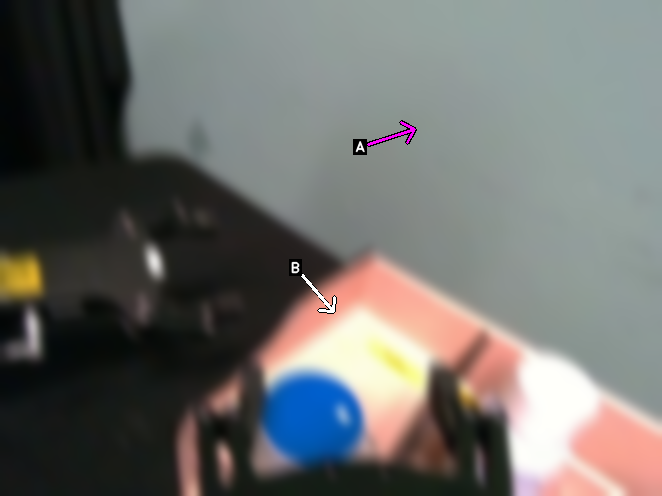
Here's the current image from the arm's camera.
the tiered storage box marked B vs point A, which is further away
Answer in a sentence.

Comparing point A and the tiered storage box marked B, the more distant object is point A.

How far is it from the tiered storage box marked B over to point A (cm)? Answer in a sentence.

The direct distance between the tiered storage box marked B and point A works out to 22.6 cm.

